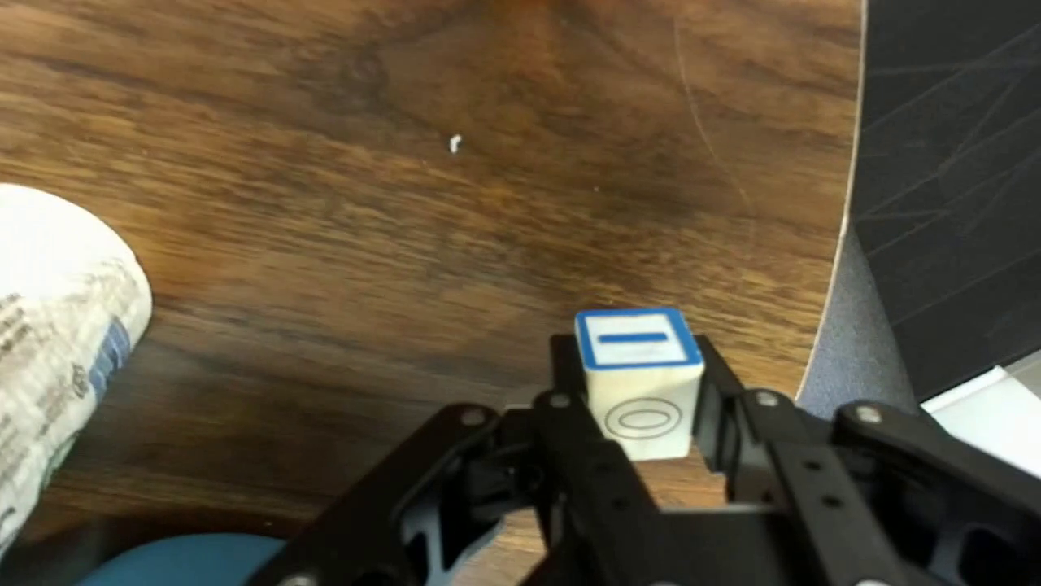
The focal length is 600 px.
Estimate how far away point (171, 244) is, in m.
0.171
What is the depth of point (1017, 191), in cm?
133.3
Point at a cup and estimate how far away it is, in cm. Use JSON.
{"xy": [62, 350], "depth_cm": 13.5}
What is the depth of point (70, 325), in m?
0.140
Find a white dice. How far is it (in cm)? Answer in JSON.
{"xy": [642, 415], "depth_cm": 14.7}
